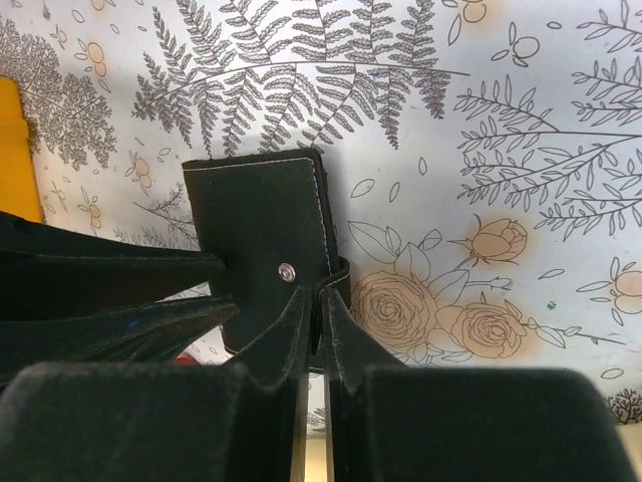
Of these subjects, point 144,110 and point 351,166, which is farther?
point 144,110

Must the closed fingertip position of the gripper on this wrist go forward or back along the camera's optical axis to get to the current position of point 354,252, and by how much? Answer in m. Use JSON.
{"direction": "forward", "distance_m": 0.026}

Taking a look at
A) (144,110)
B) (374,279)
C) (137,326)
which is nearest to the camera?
(137,326)

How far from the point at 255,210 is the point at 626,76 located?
0.13 meters

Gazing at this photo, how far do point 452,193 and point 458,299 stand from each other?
0.147ft

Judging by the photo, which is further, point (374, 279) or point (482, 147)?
point (374, 279)

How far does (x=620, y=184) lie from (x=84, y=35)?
9.60 inches

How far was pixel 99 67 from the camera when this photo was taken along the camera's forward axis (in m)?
0.20

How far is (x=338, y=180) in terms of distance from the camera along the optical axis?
16.5cm

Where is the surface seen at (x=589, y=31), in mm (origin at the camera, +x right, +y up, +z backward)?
(77, 61, -112)

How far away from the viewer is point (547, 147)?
0.13 m

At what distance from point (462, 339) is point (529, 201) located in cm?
6.5

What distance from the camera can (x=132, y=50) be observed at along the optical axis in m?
0.19

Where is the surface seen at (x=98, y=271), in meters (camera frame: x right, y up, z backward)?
(-0.087, -0.010, -0.153)

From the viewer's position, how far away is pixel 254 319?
0.19m

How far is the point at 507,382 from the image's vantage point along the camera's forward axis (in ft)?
0.11

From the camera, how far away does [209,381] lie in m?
0.04

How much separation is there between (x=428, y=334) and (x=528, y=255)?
0.181ft

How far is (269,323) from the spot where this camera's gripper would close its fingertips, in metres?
0.05

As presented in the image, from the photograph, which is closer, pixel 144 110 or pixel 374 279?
pixel 374 279

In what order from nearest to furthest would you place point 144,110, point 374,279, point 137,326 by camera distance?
point 137,326 → point 374,279 → point 144,110

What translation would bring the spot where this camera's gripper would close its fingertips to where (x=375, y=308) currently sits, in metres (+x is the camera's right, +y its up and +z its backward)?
(0.026, -0.010, -0.032)

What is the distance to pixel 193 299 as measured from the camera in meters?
0.17

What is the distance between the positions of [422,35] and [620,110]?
0.212ft

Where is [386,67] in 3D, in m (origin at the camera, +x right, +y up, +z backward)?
(0.023, 0.063, -0.140)

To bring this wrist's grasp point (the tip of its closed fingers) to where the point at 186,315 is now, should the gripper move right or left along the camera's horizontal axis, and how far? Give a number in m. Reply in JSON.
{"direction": "left", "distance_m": 0.055}

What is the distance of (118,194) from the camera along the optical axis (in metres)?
0.23
